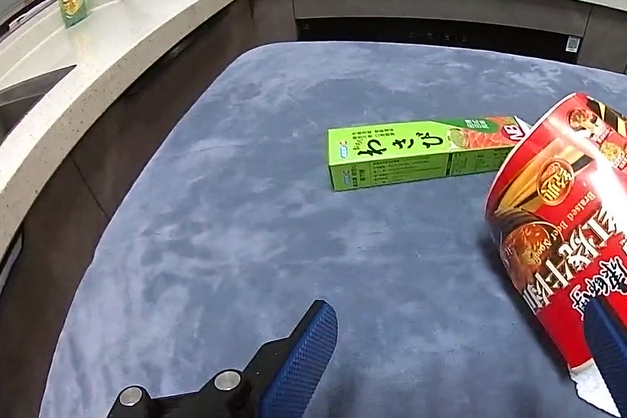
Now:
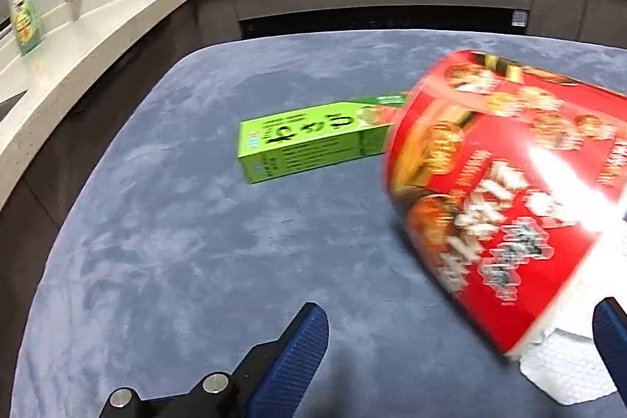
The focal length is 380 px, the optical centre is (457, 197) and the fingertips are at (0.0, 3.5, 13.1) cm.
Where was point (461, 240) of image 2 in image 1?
[557, 266]
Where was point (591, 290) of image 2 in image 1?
out of view
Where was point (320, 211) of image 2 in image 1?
[408, 225]
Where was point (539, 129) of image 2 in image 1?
out of view
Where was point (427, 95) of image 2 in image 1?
[549, 132]
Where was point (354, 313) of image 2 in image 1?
[446, 326]
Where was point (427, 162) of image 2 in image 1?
[541, 192]
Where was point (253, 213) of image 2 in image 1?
[338, 222]
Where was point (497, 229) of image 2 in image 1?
[592, 262]
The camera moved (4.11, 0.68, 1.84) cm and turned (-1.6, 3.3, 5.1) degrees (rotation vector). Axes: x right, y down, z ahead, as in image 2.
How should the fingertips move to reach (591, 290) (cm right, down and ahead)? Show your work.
In image 1: out of view, so can't triangulate
Estimated depth ~ 19.0 cm
Right of the camera ~ 7.1 cm
Down from the camera ~ 4.9 cm
From the fingertips = (right, down, depth) - fingertips = (7.1, 4.9, 19.0) - (0.0, 3.5, 13.1) = (7.1, 1.4, 5.9) cm
Is that point where the fingertips would close? no
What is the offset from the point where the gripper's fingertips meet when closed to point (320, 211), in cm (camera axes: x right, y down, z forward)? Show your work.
In image 1: (408, 225)
Lens distortion: too large to triangulate
Estimated depth ~ 22.8 cm
Right of the camera ~ -8.6 cm
Down from the camera ~ 0.9 cm
From the fingertips = (right, down, depth) - fingertips = (-8.6, 0.9, 22.8) - (0.0, 3.5, 13.1) = (-8.6, -2.6, 9.7) cm
Is that point where the fingertips would close? no
